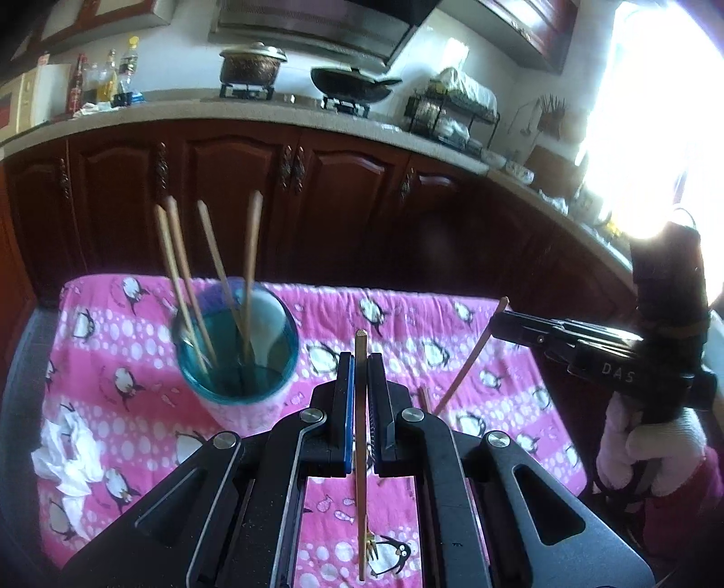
Q1. Would you say pixel x=470, y=419 lies more than 0.2 metres from where the camera is?
(A) Yes
(B) No
A1. A

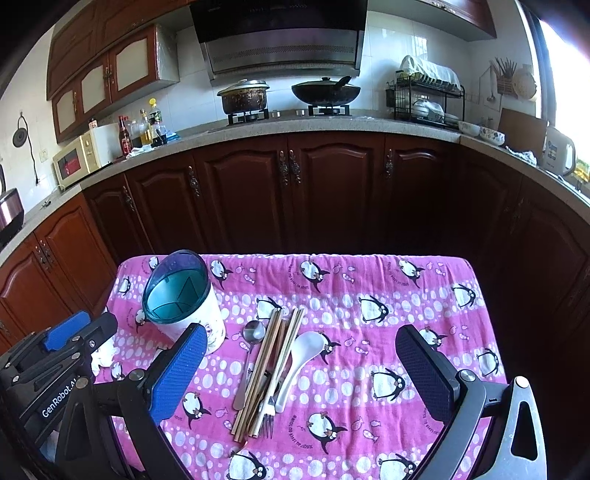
Q2. Would you say pixel x=424, y=382 lies more than 0.2 metres from where the camera is?
(A) No
(B) Yes
A2. A

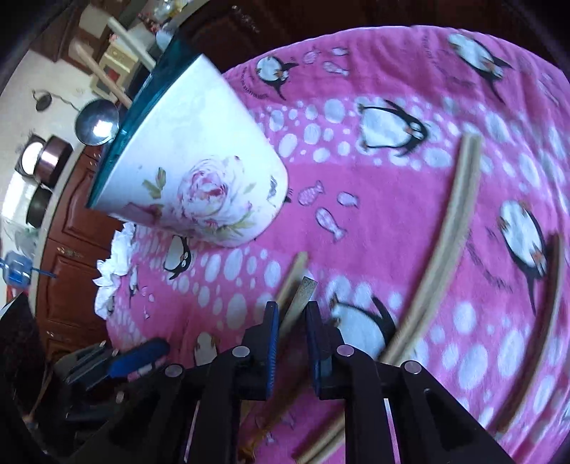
Q3. Would you say pixel x=225, y=420 lies more than 0.09 metres from where the camera is?
(A) Yes
(B) No
A3. B

